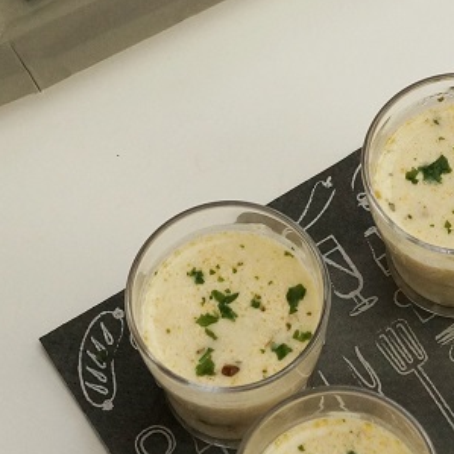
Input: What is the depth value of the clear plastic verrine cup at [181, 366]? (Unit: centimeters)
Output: 70 cm
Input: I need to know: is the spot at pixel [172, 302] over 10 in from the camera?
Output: yes
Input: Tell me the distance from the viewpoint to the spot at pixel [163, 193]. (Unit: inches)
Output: 30 in
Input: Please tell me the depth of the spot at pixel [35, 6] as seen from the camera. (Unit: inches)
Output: 30 in
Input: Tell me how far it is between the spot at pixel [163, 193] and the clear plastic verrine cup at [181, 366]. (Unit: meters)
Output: 0.07 m
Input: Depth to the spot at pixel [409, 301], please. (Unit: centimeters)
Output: 73 cm
